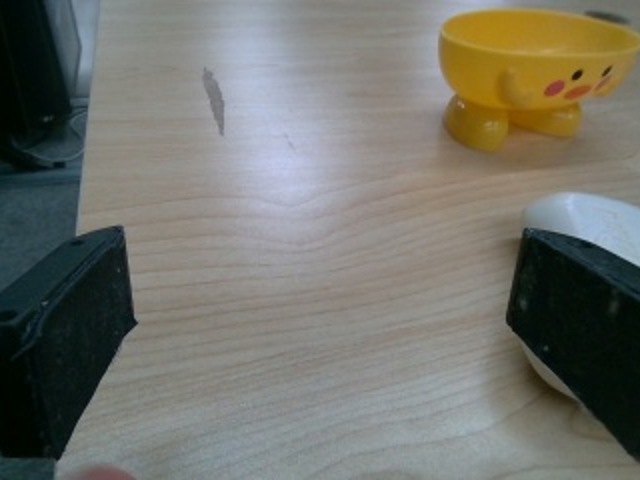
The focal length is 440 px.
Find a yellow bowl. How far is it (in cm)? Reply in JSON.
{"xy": [537, 65], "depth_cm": 20.8}
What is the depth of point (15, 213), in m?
1.099
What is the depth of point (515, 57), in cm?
20.6
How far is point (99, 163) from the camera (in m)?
0.217
